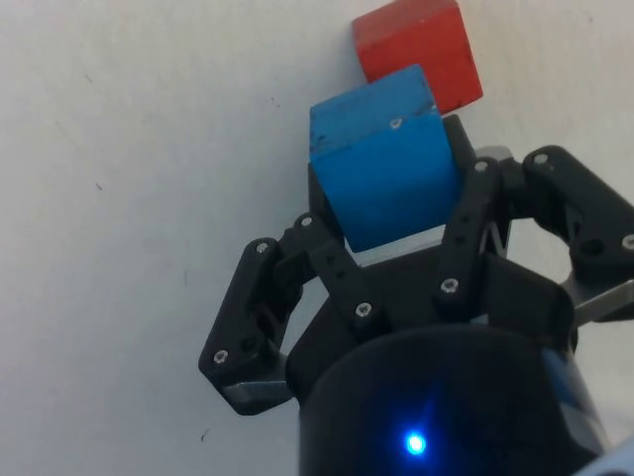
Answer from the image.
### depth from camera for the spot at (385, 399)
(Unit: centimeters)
Somewhere near 11.4 cm.

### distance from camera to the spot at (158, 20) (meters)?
I'd say 0.326 m.

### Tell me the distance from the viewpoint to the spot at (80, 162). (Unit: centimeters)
The depth is 37.4 cm.

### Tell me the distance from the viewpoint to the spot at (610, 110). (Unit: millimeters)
Close to 352 mm.

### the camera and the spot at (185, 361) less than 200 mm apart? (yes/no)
no

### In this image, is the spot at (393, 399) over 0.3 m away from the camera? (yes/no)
no

